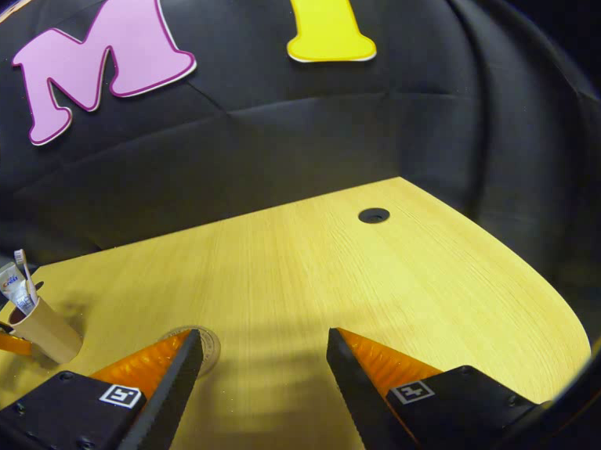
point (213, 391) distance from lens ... 0.176 metres
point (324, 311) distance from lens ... 0.255 metres
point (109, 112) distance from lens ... 0.295 metres
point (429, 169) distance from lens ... 0.500 metres
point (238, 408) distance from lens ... 0.158 metres
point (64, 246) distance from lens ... 0.444 metres
